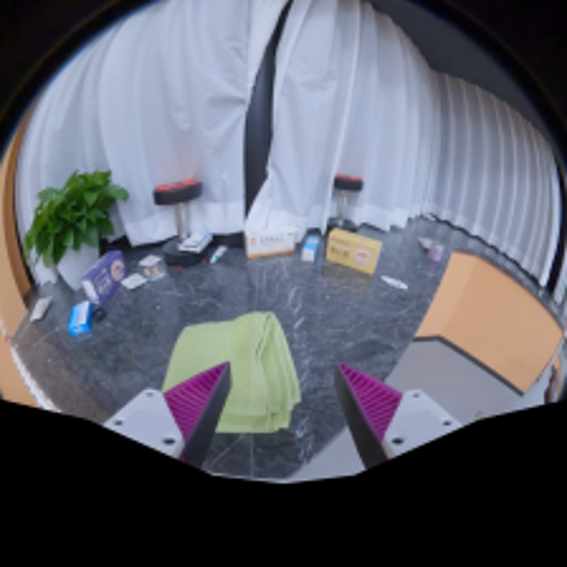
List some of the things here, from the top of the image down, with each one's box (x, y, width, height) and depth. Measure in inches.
black red stool: [327, 175, 37, 58], 31.3 in
black red stool: [154, 180, 51, 88], 22.1 in
yellow cardboard box: [327, 228, 55, 48], 27.2 in
white orange box: [246, 228, 50, 30], 28.6 in
book: [177, 233, 36, 20], 25.9 in
blue box: [301, 235, 20, 26], 29.7 in
purple box: [81, 251, 46, 55], 19.5 in
white plastic packet: [144, 266, 21, 15], 25.1 in
green towel: [162, 314, 139, 119], 11.5 in

